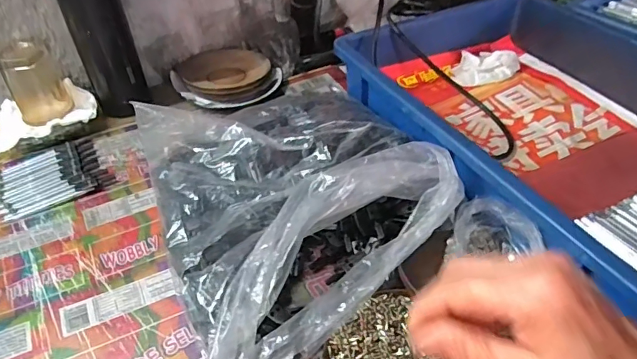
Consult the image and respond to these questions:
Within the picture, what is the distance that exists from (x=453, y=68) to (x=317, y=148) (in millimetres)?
274

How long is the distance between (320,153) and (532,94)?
301 millimetres

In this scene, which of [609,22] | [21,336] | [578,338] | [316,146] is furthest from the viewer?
[609,22]

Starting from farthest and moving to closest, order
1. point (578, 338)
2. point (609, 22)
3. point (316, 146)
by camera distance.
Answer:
point (609, 22) → point (316, 146) → point (578, 338)

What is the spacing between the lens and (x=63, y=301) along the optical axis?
14.49 inches

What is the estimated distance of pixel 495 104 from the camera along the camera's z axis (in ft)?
1.90

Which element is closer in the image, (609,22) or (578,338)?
(578,338)

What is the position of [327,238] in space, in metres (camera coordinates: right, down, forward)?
(0.007, 0.053, 0.410)

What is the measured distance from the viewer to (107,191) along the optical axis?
473mm

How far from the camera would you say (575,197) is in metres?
0.45

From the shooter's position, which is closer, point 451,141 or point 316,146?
point 451,141

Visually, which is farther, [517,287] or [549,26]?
[549,26]

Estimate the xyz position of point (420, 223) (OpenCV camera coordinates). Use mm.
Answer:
(81, 37, 377)

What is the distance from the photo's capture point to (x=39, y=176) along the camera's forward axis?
1.567 feet

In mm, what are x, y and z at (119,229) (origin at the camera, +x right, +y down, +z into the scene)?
(-193, 49, 433)

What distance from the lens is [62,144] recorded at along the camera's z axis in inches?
20.44

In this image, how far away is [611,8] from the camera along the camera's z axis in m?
0.63

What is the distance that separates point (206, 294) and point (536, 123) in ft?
1.35

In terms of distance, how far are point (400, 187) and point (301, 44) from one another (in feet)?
1.11

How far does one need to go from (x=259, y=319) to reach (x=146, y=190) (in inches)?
8.71

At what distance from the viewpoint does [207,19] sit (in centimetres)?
63.0

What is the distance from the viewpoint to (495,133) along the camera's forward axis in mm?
531

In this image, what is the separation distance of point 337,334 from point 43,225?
1.028ft
